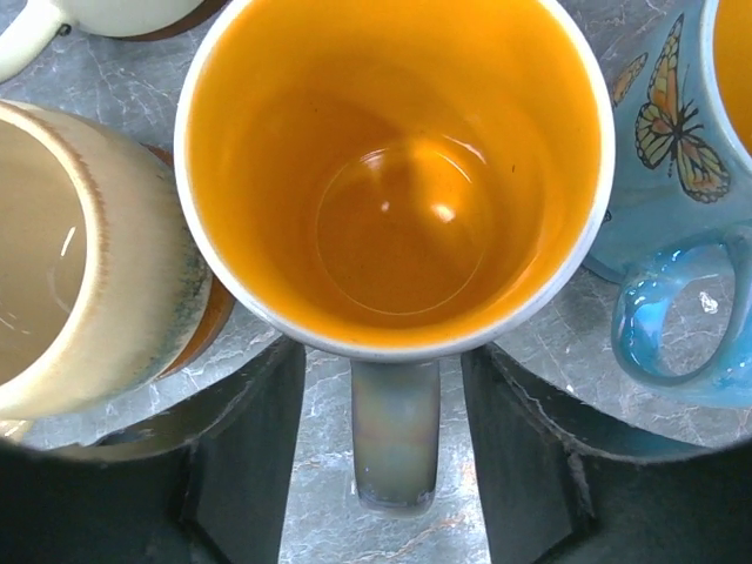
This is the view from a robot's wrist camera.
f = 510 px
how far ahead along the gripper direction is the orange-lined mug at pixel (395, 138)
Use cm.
6.3 cm
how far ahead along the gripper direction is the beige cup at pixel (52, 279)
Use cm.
5.1 cm
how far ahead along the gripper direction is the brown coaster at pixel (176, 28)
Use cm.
15.6 cm
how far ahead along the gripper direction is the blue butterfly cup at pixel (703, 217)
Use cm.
1.4 cm
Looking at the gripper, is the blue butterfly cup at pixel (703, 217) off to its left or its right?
Right
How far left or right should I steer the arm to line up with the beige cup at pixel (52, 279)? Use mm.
137 mm left
